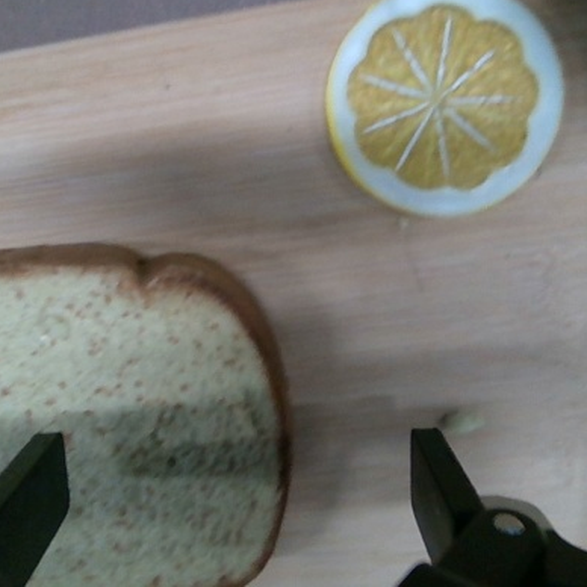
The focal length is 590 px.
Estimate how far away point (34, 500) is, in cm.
13.0
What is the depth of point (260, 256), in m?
0.162
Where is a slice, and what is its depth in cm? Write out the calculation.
Location: (445, 91)
Edges: (327, 98), (562, 98)
Apparent span = 562 - 327 = 235 px
Real span: about 5.8 cm
Depth = focal length * real span / apparent span = 590 * 5.8 / 235 = 14.6 cm
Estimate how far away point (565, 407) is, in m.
0.166
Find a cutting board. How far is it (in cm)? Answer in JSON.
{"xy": [170, 136], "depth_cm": 15.6}
